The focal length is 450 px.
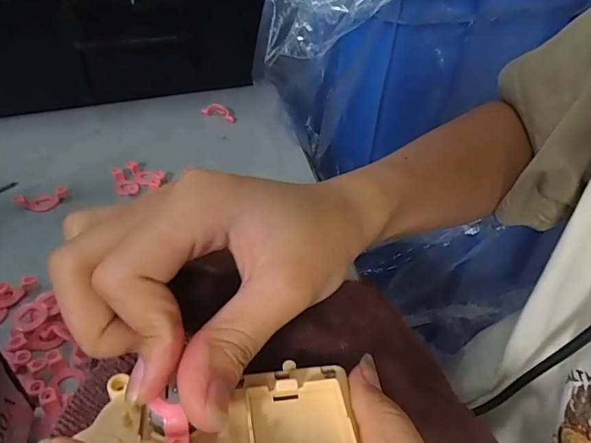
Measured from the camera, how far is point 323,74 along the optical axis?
0.41 m

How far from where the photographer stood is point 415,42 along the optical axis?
0.36 meters

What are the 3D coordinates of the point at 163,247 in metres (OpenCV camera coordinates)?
(-0.040, 0.008, 0.134)

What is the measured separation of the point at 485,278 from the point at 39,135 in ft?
2.17

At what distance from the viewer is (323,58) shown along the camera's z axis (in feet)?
1.28

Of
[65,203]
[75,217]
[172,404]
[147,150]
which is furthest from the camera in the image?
[147,150]

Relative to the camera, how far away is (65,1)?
346mm

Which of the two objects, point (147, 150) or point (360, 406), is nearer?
point (360, 406)

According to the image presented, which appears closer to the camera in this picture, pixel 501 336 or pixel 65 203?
pixel 65 203

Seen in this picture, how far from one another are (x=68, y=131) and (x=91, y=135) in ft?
0.07

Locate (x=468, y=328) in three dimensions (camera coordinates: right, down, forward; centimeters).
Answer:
(26.8, 16.6, 69.6)

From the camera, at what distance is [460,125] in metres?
0.29

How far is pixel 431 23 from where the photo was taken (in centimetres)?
35.0

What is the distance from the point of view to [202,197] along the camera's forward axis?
0.464 ft

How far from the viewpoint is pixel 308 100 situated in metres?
0.43

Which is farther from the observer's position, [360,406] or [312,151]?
[312,151]

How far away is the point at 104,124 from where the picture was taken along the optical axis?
0.41 m

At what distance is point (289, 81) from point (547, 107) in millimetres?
218

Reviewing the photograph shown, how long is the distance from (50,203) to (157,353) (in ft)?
0.79

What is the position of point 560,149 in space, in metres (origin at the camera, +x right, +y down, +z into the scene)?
(0.139, -0.038, 0.236)

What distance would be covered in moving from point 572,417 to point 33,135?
1.479 ft

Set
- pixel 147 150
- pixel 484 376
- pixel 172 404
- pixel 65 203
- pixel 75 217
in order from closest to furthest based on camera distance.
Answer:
pixel 172 404
pixel 75 217
pixel 65 203
pixel 147 150
pixel 484 376

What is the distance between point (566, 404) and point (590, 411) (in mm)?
13
